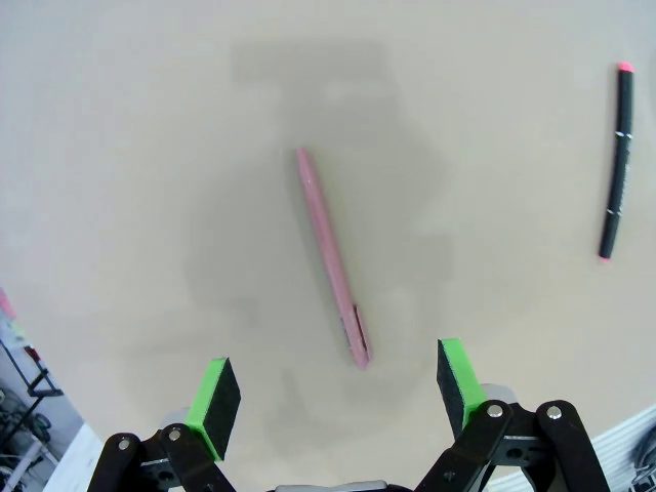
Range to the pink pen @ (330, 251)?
20.9 cm.
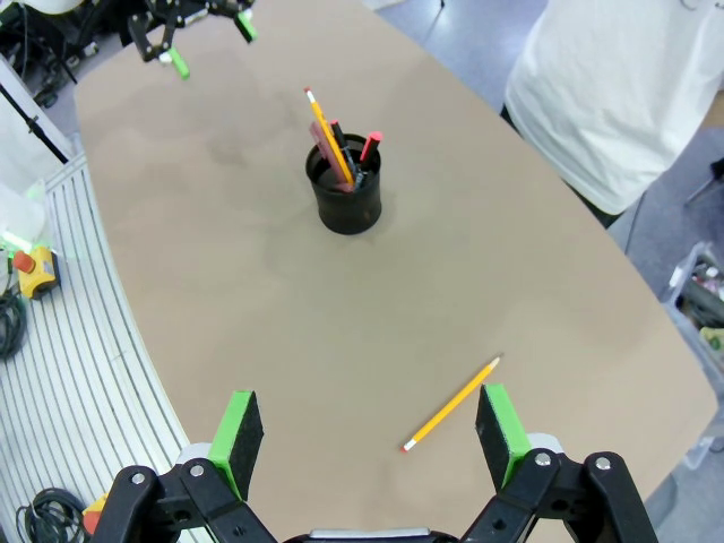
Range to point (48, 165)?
144.1 cm.
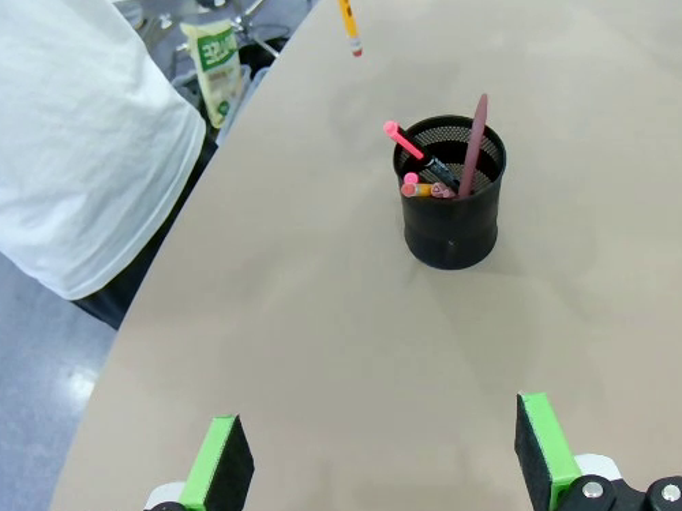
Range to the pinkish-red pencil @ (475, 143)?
32.2 cm.
